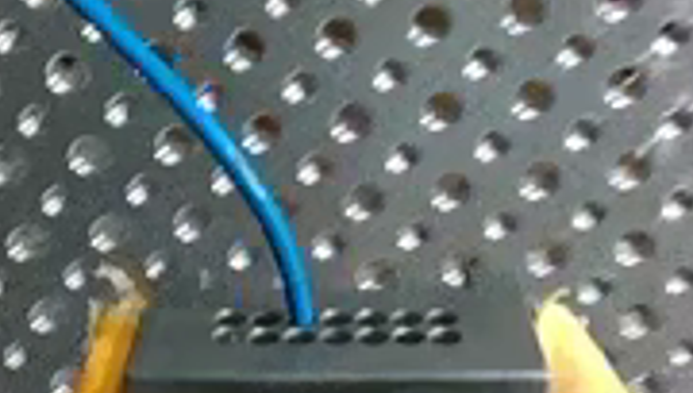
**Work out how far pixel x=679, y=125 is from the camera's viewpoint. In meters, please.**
Roughly 0.260 meters.

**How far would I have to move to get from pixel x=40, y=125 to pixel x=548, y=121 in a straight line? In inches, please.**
Roughly 4.5 inches.

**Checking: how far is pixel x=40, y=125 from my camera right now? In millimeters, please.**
Roughly 262 millimeters.

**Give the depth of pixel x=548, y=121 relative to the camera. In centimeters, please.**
Roughly 25.8 centimeters.

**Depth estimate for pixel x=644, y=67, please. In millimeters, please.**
Roughly 253 millimeters.

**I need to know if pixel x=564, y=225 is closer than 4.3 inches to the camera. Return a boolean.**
False

